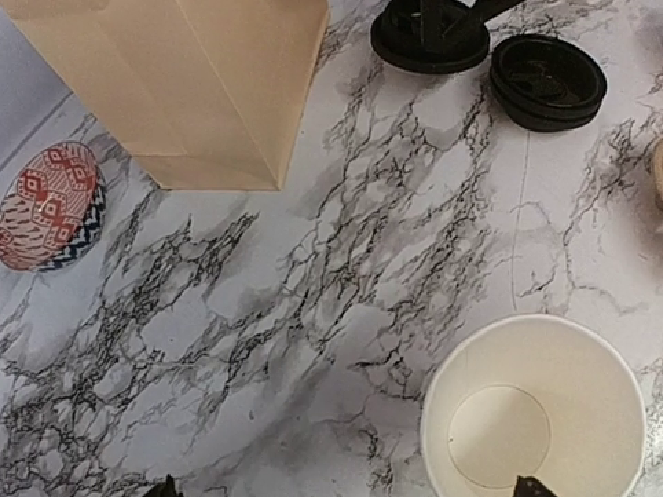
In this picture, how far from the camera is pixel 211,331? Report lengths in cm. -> 31.0
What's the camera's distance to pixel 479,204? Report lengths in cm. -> 30.7
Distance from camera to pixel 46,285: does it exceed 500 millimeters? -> Nope.
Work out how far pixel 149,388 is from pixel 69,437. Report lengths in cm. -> 8.6
